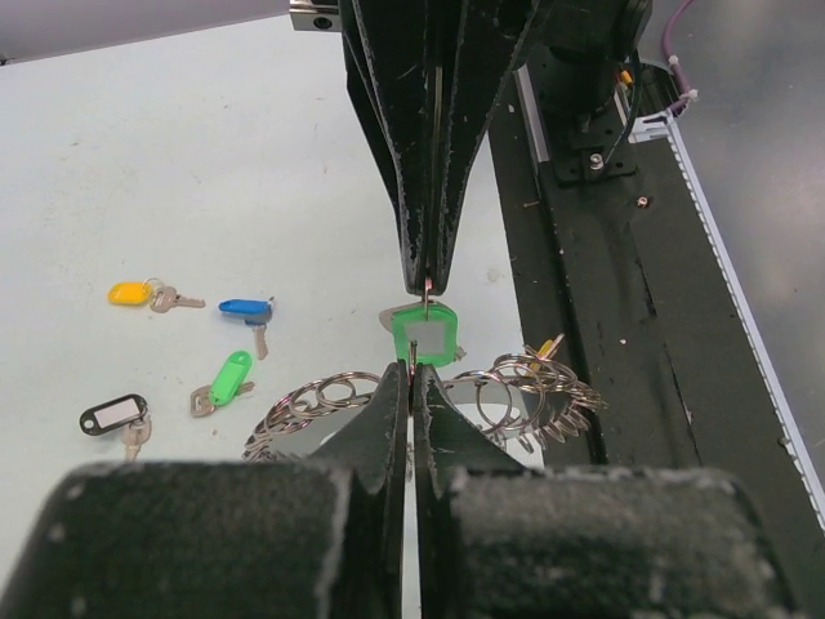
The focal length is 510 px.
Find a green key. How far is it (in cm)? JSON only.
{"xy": [233, 373], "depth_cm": 40.8}
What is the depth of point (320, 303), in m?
0.433
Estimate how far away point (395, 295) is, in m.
0.427
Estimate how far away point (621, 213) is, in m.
0.430
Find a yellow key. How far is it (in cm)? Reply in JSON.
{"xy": [126, 293], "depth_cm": 46.0}
